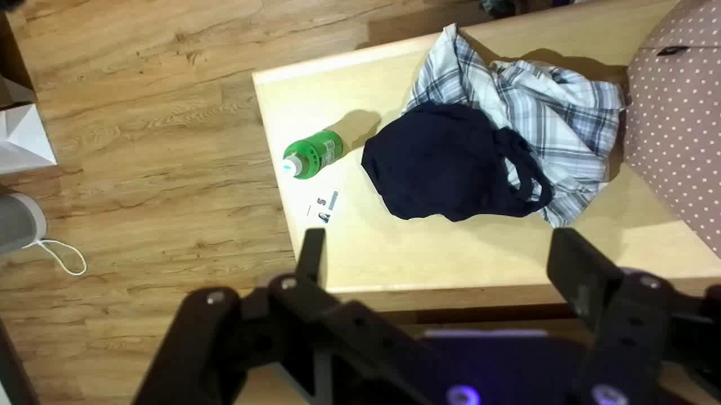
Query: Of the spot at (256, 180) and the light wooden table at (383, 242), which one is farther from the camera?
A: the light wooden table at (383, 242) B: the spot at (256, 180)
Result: B
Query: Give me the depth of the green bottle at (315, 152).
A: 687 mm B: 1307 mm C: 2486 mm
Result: A
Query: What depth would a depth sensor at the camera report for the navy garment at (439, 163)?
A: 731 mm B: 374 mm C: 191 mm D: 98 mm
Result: A
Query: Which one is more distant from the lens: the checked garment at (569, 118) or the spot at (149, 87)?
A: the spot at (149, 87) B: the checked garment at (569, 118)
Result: A
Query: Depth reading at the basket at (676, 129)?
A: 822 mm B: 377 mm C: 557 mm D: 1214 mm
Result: C
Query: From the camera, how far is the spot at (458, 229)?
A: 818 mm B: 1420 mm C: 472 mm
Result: A
